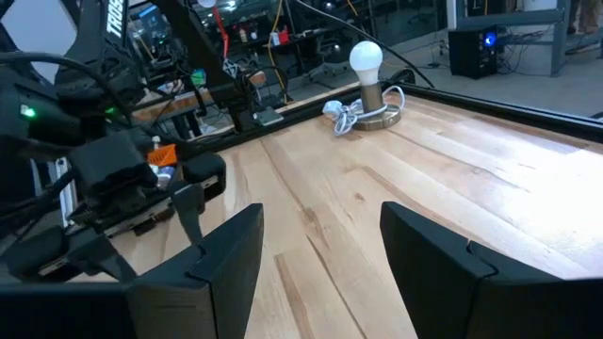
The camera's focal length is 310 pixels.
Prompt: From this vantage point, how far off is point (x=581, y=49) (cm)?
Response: I'd say 290.8 centimetres.

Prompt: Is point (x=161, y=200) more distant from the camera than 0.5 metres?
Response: no

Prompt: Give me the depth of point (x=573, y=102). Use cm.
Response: About 216.8 centimetres from the camera.

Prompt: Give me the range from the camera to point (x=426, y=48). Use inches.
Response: 172.9 inches or so.

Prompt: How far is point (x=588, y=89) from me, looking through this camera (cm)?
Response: About 227.0 centimetres.

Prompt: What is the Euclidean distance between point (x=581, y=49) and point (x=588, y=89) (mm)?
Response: ~997 millimetres

